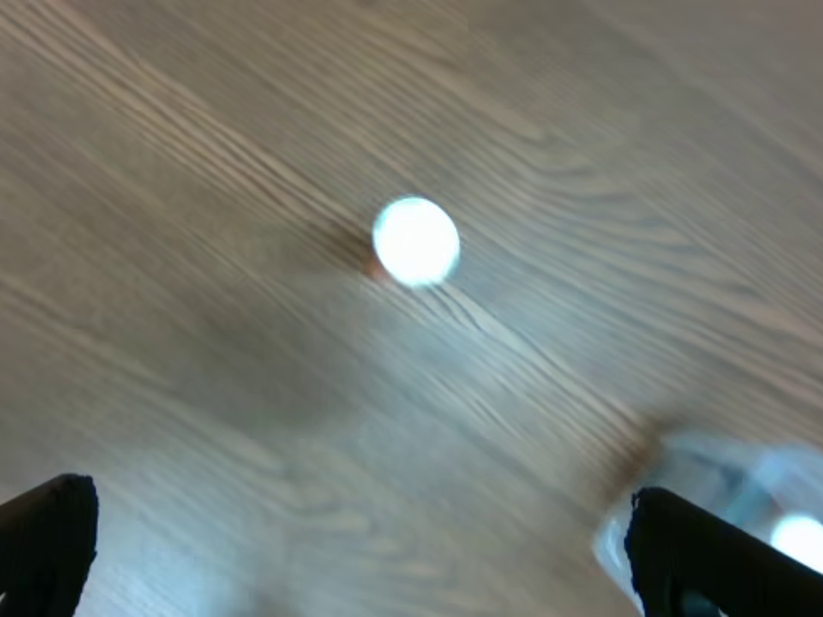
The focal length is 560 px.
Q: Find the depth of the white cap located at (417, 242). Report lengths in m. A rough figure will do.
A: 0.24 metres
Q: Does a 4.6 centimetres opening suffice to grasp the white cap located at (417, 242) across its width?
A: yes
